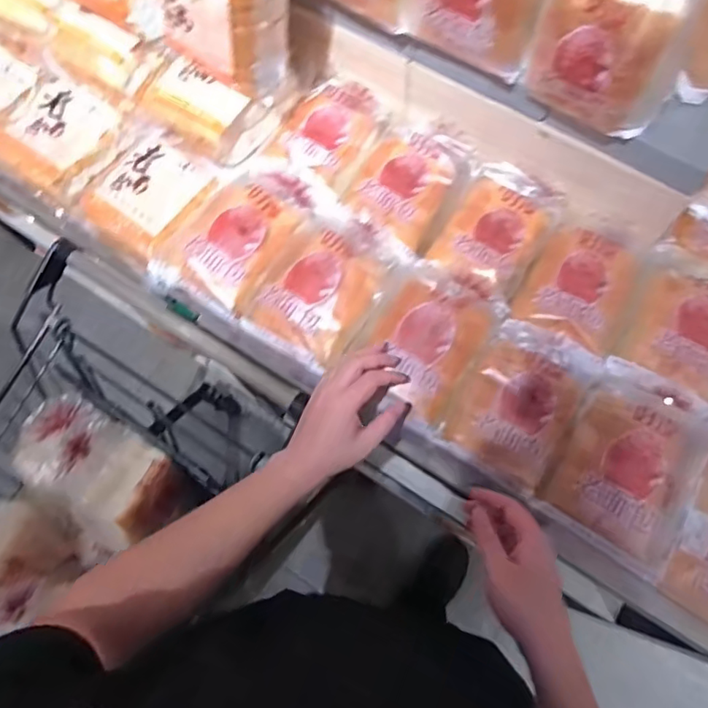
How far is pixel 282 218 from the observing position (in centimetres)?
72.7

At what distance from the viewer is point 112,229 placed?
2.510ft

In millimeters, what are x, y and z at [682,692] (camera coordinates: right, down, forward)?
(775, 788, 1249)

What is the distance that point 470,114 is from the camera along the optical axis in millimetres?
782

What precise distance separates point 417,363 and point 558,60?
14.04 inches

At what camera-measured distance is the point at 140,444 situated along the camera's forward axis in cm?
88.4

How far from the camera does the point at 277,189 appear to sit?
74.5 centimetres

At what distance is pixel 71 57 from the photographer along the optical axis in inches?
30.81

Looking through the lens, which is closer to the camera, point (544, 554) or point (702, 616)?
point (544, 554)

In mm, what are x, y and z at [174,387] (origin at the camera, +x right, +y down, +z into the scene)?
(-498, 85, 1615)

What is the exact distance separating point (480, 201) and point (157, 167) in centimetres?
44.7

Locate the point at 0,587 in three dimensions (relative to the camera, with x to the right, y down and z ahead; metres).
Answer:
(-0.488, 0.322, 0.843)

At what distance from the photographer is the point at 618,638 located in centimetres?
135.0

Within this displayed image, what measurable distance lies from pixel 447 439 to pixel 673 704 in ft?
3.805

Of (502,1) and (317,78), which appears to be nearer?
(502,1)

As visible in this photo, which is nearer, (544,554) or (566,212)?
(544,554)

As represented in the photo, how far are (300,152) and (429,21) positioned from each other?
24.6 cm

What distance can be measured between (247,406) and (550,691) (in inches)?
48.95

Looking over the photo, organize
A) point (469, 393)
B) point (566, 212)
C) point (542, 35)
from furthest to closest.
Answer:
point (566, 212), point (469, 393), point (542, 35)

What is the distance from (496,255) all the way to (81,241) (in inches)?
23.53

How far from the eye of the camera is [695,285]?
2.138ft

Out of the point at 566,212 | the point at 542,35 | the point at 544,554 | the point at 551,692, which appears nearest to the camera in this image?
the point at 551,692

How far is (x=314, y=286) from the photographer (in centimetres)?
68.2
